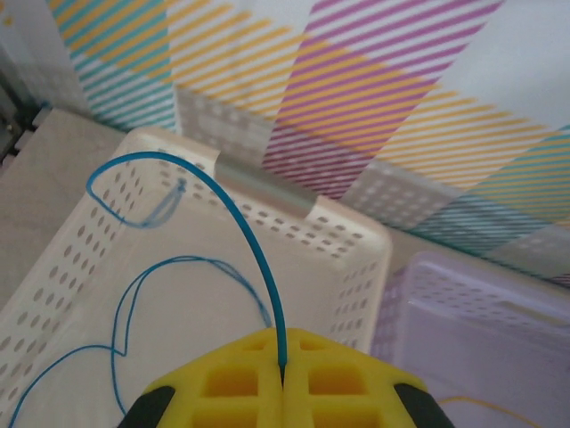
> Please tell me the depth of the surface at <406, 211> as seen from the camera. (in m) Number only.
0.350
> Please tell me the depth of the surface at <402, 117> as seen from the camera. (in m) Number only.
0.248
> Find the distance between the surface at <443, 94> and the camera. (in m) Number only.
0.222
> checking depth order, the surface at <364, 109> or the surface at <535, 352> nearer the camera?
surface at <364, 109>
